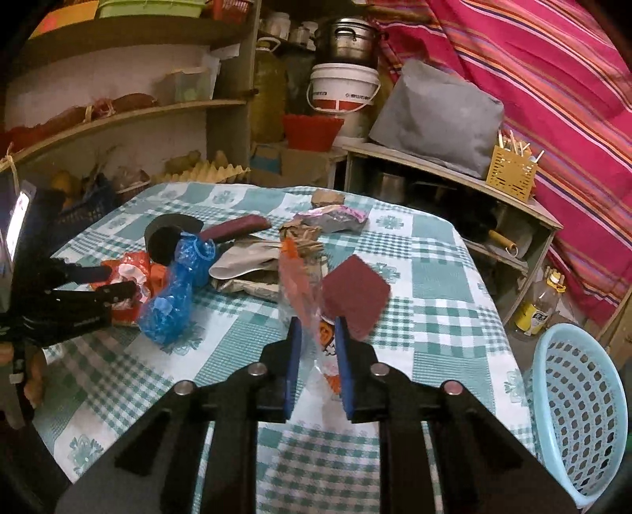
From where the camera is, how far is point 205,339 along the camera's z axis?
0.188 metres

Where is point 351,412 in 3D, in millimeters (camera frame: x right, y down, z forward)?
(11, 48, 66)

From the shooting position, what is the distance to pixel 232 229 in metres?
0.249

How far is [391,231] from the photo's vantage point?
0.383m

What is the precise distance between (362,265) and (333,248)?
0.079 m

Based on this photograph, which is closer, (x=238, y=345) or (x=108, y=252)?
(x=238, y=345)

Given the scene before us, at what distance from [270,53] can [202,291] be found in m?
1.040

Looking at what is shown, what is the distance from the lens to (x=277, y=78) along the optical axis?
808 mm

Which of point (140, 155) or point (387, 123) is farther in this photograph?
point (387, 123)

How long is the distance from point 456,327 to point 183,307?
0.847 feet

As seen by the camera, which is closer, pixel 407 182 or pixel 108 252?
pixel 108 252

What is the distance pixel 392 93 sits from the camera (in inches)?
29.42

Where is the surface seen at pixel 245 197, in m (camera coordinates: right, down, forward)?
(-0.137, -0.119, 0.447)

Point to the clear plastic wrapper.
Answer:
(304, 300)

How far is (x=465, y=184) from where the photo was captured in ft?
1.901

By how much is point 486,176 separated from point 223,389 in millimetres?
852

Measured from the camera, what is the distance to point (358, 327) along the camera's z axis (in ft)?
0.662

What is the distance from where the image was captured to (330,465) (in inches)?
4.39
